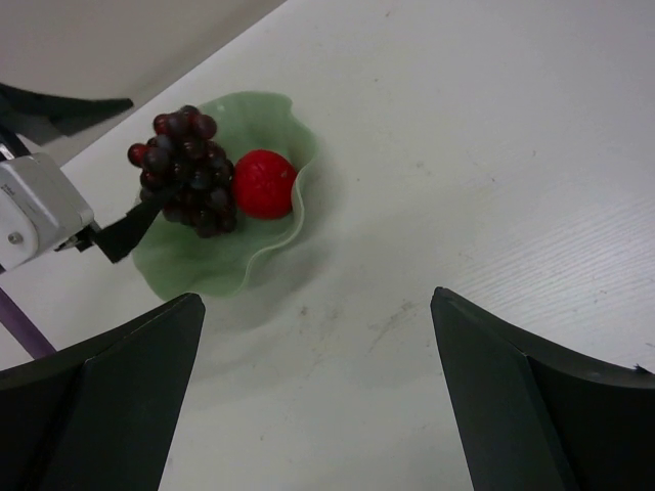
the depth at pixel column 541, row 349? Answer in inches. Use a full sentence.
Pixel column 541, row 349 sits 3.4 inches from the camera.
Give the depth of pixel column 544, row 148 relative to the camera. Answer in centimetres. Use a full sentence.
Pixel column 544, row 148 appears at a camera distance of 32.1 centimetres.
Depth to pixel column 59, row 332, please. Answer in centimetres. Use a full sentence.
Pixel column 59, row 332 has a depth from the camera of 53.4 centimetres.
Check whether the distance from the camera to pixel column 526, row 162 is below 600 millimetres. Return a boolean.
true
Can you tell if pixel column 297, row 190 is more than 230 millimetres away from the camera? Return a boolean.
true
